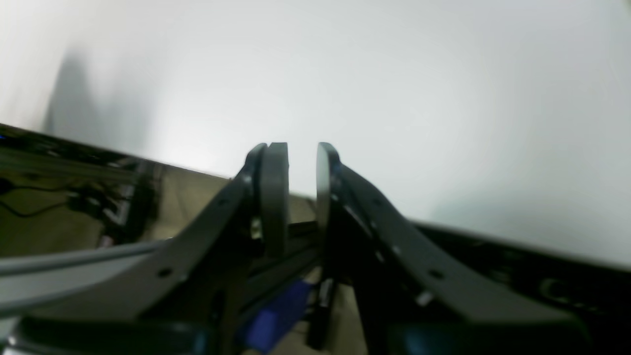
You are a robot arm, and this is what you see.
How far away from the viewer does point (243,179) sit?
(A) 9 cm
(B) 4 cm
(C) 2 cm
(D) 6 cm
A

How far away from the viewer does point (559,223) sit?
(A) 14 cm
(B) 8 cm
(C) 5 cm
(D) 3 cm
A

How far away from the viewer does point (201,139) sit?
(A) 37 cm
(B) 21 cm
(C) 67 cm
B

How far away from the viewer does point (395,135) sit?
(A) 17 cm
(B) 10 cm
A

